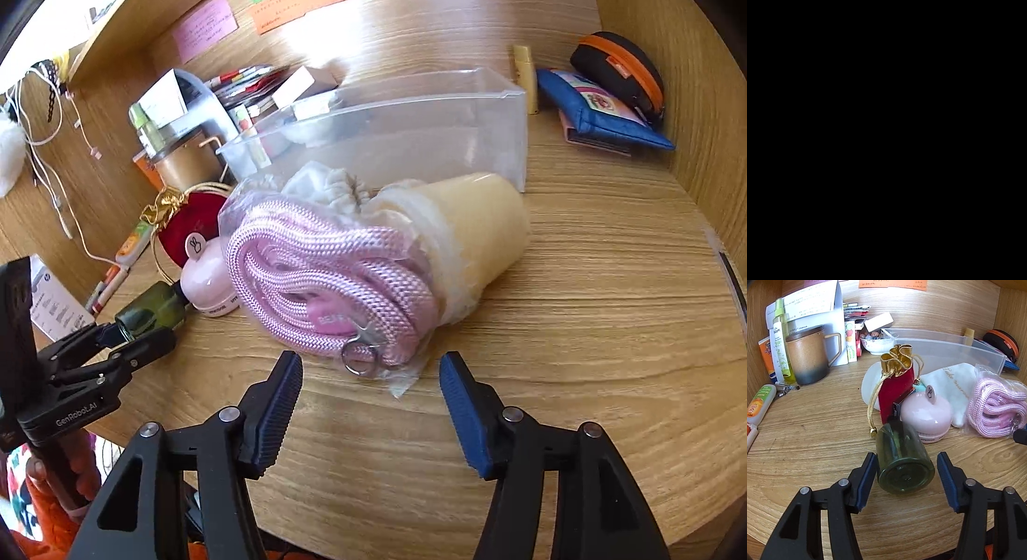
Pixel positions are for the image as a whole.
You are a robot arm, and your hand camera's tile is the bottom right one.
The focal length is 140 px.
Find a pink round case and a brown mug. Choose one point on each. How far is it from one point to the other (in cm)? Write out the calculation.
Pink round case: pixel (927, 415), depth ≈ 13.9 cm
Brown mug: pixel (808, 357), depth ≈ 19.3 cm
Difference in the image plane ≈ 23.5 cm
Depth difference = 19.3 - 13.9 = 5.4 cm
Total distance = √(difference in the image plane² + depth difference²) = √(23.5² + 5.4²) = 24.1 cm
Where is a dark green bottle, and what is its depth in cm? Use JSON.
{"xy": [904, 461], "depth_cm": 8.6}
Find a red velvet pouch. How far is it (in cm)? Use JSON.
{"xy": [897, 389], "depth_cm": 13.5}
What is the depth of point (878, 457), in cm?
10.0
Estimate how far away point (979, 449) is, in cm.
15.5
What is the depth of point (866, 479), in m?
0.078
